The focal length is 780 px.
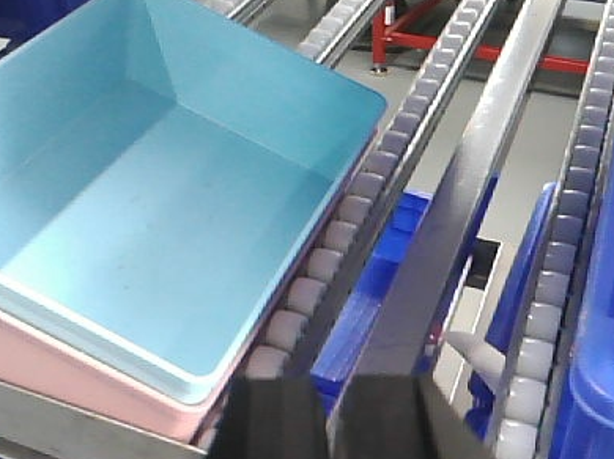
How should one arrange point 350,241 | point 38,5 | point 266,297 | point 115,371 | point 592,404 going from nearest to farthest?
point 592,404, point 115,371, point 266,297, point 350,241, point 38,5

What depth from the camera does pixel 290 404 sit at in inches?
4.25

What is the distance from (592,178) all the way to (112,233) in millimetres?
425

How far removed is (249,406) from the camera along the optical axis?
0.11 metres

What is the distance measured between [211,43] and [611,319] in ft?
1.36

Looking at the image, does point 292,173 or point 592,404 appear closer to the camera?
point 592,404

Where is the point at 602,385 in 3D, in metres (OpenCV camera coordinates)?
(0.113, 0.060, 0.296)

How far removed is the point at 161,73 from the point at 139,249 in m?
0.17

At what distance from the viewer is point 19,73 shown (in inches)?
21.65

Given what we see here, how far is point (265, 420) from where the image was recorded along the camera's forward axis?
104 mm

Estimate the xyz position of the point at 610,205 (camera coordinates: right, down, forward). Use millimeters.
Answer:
(147, -12, 374)

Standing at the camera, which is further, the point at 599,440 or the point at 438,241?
the point at 438,241

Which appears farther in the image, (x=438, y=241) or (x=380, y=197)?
(x=380, y=197)

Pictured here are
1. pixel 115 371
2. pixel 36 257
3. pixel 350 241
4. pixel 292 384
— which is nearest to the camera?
pixel 292 384

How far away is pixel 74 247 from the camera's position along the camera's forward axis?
0.56m

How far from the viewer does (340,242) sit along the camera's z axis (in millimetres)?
625

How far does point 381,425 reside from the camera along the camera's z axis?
0.10 metres

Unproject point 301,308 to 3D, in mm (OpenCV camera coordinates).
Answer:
(-4, 58, 569)

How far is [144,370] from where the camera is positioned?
15.92 inches

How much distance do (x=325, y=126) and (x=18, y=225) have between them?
9.70 inches

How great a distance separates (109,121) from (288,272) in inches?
9.03

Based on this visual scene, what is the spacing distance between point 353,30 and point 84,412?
603 millimetres

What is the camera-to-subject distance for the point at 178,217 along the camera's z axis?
0.60 meters
